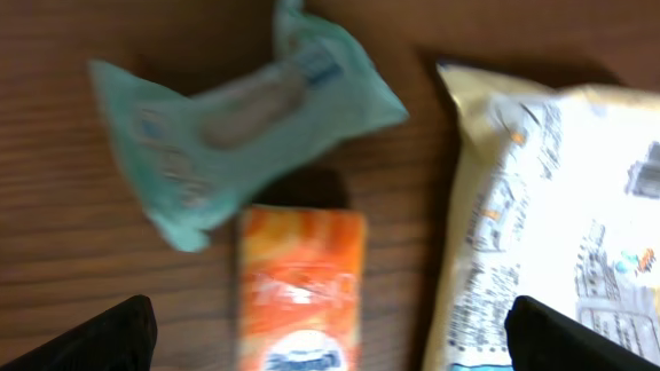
Which sits closer to the frame's right border: the teal packet at (x=204, y=145) or the barcode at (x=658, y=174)? -> the barcode
Scanning sideways across the image, starting from which edge, left or right, would the barcode turn up sooner? -> right
